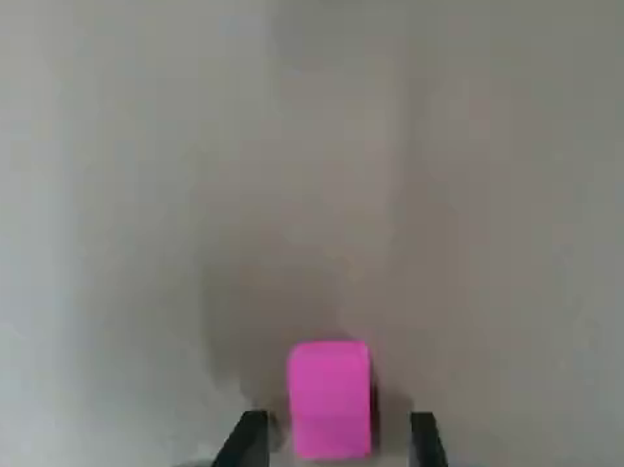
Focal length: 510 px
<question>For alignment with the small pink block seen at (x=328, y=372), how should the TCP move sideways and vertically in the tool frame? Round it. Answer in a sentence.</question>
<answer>In its own frame, the gripper should go toward the small pink block seen at (x=328, y=372) by 0 in left and 1 in up.</answer>
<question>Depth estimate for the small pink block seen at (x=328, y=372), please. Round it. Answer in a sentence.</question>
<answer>The picture puts the small pink block seen at (x=328, y=372) at a depth of 6 in.</answer>
